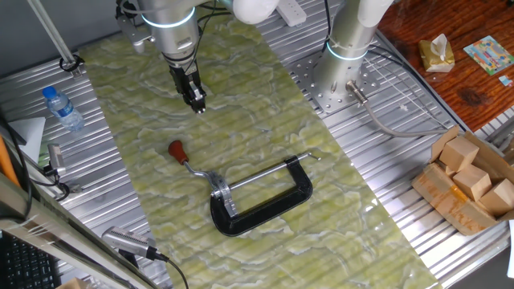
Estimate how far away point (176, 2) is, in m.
0.641
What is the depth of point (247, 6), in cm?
60.8
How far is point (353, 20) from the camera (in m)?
0.957
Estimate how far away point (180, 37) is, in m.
0.706
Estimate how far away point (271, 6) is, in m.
0.641
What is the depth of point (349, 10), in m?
0.946
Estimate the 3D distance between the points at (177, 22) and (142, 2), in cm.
6.8
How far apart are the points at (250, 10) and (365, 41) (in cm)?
51.0
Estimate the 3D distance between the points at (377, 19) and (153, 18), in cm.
58.9
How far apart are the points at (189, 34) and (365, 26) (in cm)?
49.1
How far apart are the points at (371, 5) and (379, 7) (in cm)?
3.6
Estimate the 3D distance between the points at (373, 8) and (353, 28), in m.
0.086
